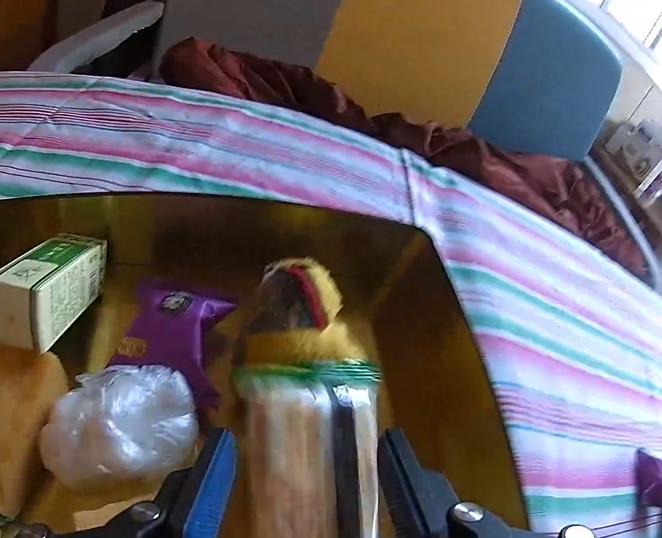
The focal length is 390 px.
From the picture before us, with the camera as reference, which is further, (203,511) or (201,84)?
(201,84)

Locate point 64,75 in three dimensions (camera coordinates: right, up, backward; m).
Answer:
(-0.300, 0.244, -0.340)

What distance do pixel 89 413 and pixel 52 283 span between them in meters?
0.055

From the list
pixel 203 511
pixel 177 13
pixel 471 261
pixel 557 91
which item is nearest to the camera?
pixel 203 511

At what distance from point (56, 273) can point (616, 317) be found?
533 millimetres

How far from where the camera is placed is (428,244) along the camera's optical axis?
218 mm

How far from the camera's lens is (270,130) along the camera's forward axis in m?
0.347

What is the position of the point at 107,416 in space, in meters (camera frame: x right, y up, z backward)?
(-0.082, -0.052, -0.119)

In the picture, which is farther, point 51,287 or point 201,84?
point 201,84

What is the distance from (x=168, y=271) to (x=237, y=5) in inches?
30.58

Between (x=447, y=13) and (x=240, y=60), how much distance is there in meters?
0.551

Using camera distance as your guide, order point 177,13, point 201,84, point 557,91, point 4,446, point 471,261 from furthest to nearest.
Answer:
point 557,91
point 177,13
point 201,84
point 471,261
point 4,446

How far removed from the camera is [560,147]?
0.891 m

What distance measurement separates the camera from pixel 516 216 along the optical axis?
41.7 centimetres

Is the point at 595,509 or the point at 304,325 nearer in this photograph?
the point at 304,325

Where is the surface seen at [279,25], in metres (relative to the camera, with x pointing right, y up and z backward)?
(-0.101, 0.545, -0.736)

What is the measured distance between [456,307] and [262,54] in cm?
80.1

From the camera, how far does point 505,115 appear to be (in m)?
0.853

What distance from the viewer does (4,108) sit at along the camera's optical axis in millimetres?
277

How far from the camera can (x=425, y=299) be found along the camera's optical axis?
0.711 ft

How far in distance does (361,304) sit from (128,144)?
0.740 ft

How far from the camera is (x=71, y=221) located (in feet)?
0.569

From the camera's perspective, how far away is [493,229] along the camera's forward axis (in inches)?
14.52
